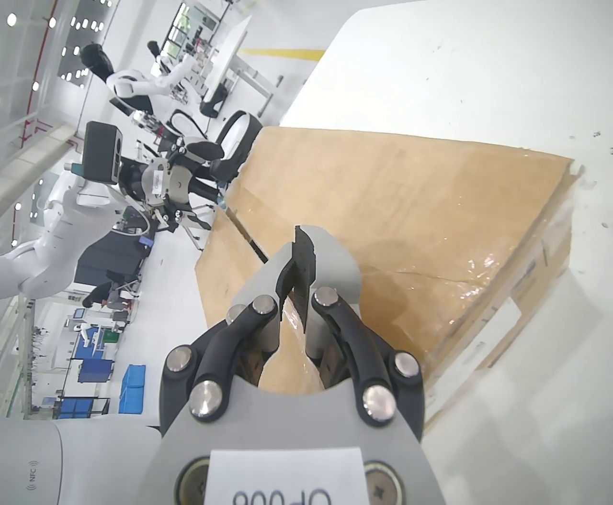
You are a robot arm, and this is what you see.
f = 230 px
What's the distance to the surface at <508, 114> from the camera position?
0.7 feet.
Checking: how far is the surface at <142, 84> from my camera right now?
4.7 feet.
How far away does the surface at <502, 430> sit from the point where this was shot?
0.5 feet.
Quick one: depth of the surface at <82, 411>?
10.5 feet.
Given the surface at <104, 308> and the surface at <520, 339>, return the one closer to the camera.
The surface at <520, 339>.
